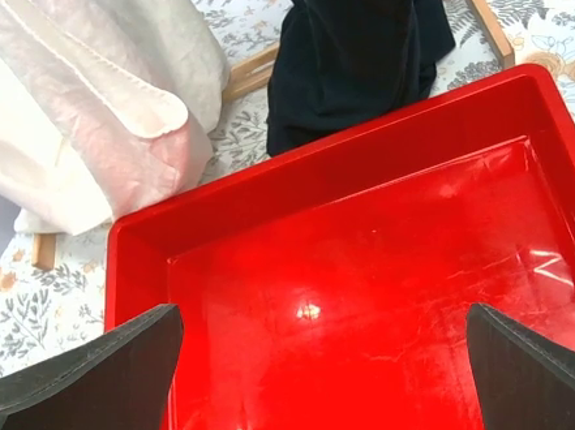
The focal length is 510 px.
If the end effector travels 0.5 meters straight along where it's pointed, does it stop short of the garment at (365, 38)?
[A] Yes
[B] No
B

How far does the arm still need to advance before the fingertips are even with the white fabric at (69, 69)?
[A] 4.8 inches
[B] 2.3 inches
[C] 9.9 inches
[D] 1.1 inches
C

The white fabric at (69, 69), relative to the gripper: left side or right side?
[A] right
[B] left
B

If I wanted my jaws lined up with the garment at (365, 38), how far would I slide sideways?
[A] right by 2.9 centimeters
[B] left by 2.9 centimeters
A

